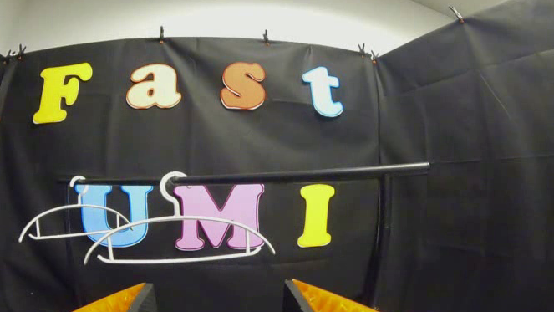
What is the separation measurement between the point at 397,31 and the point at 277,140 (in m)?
2.022

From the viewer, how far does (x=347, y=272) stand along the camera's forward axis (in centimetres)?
108.5

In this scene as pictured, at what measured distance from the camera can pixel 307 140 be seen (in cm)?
116.7

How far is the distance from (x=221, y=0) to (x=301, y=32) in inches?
29.15

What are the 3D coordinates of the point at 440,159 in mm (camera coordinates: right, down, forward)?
(727, 10, 1015)

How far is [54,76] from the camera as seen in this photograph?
32.31 inches

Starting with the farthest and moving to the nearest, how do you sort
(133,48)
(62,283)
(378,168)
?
1. (133,48)
2. (62,283)
3. (378,168)

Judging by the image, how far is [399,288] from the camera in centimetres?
98.6

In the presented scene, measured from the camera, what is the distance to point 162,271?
83.7 centimetres

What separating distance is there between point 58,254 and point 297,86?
134.6 centimetres

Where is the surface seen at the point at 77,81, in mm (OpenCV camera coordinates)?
(-827, -380, 866)

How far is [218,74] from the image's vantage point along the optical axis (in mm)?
1113

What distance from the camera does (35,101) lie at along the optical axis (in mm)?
765

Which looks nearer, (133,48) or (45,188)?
(45,188)

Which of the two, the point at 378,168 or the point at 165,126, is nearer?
the point at 378,168

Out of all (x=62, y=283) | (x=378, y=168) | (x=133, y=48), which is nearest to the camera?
(x=378, y=168)

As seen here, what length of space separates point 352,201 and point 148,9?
185.7 cm

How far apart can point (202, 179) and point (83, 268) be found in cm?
80.2

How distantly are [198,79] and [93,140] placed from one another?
53.8 centimetres

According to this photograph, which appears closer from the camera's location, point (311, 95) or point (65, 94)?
point (65, 94)

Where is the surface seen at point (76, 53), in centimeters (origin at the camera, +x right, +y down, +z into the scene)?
(-87.5, -55.3, 88.1)

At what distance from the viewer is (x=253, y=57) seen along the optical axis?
120.0 cm

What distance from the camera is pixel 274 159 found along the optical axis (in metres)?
1.090
